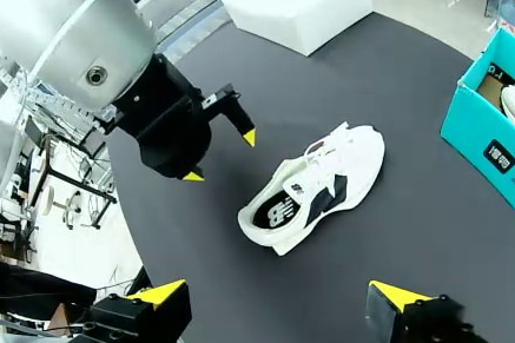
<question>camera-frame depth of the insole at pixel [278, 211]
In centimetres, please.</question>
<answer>Estimated at 42.3 centimetres.</answer>
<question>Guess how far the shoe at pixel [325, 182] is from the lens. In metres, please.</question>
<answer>I'd say 0.391 metres.</answer>
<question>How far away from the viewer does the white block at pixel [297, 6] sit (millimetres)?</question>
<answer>Approximately 463 millimetres.</answer>
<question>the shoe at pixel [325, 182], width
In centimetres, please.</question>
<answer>Around 10.8 centimetres, I'd say.</answer>
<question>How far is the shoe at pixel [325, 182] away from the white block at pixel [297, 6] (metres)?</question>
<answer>~0.437 metres</answer>
